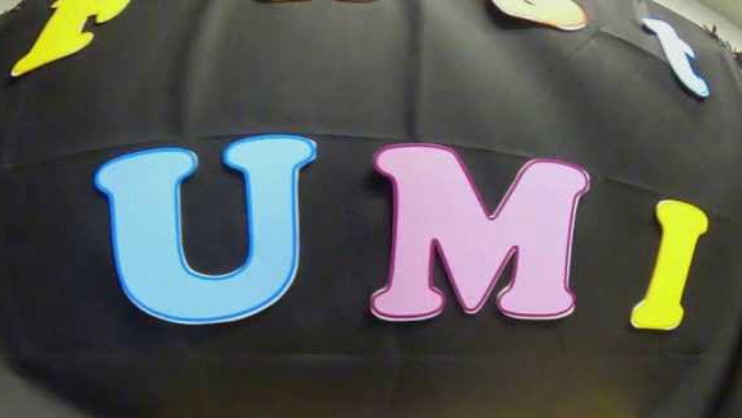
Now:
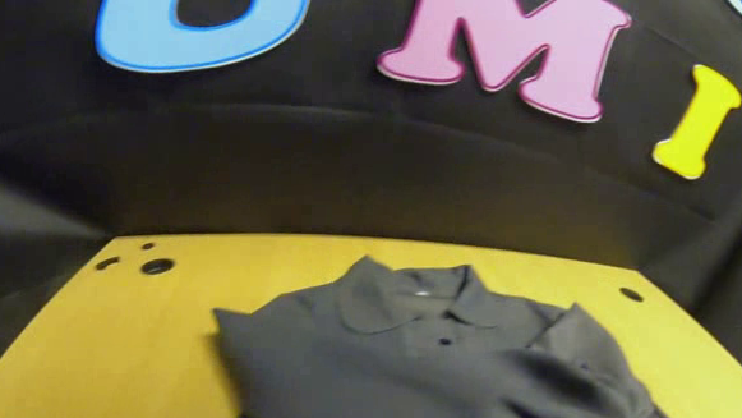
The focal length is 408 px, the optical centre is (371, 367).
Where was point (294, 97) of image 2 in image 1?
[303, 345]
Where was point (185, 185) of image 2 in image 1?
[224, 416]
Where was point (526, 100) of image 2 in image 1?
[505, 312]
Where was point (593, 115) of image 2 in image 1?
[567, 308]
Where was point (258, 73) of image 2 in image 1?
[269, 325]
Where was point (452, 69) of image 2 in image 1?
[435, 300]
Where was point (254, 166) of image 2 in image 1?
[280, 402]
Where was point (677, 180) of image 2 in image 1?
[658, 335]
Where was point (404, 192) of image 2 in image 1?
[411, 411]
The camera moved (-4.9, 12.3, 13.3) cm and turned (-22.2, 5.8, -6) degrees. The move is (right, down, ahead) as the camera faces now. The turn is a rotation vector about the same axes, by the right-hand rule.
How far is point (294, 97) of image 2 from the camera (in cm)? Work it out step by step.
Match in image 1: (303, 345)
Lens distortion: too large to triangulate
Depth by eye: about 43.4 cm
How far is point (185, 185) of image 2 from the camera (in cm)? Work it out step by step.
Match in image 1: (224, 416)
Lens distortion: too large to triangulate
Depth by eye: about 54.1 cm
